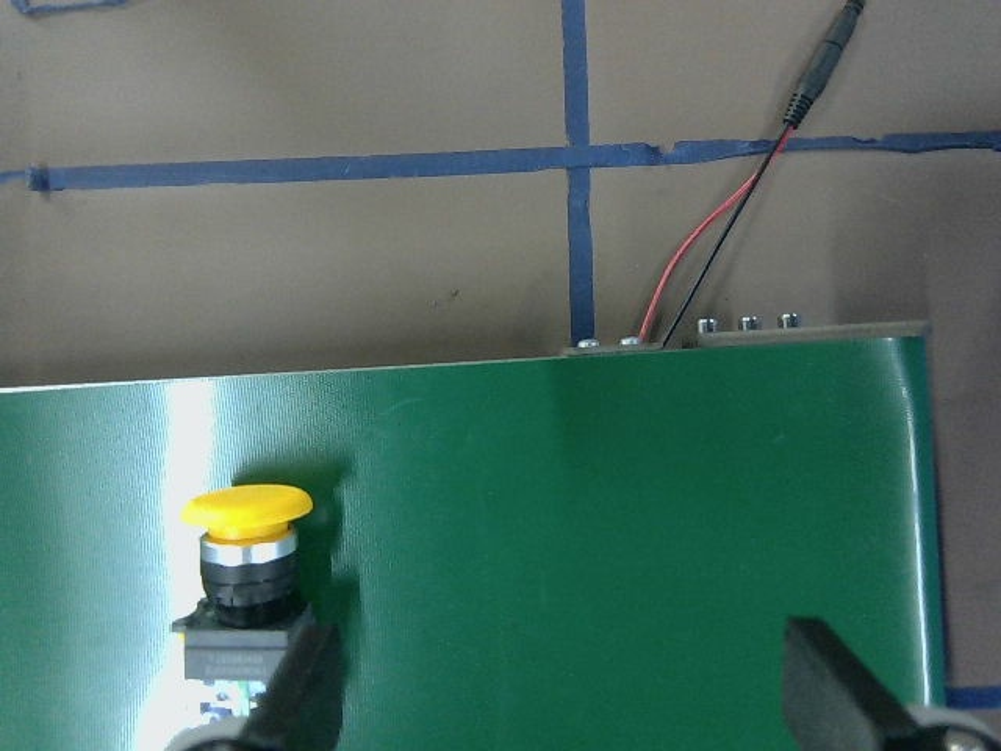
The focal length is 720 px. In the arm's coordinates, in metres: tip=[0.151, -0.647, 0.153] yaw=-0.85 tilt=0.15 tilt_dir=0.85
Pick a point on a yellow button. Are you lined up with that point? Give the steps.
Yellow button: pixel (243, 579)
Going straight down, the gripper lands at: (546, 564)
Error right in the picture ≈ -0.098 m
Error up in the picture ≈ -0.001 m
Picture right, in the arm's axes = (cos(yaw), sin(yaw)) = (cos(-0.85), sin(-0.85)) = (0.660, -0.751)
Picture up, in the arm's axes = (-sin(yaw), cos(yaw)) = (0.751, 0.660)
Move = error right * picture right + error up * picture up = -0.098 * (0.660, -0.751) + (-0.001) * (0.751, 0.660) = (-0.065, 0.073) m
New position = tip + move = (0.151, -0.647) + (-0.065, 0.073) = (0.086, -0.574) m
Length of the move = sqrt((-0.065)^2 + 0.073^2) = 0.098 m
Lined up (within 0.02 m)? 0.098 >= 0.02, so no
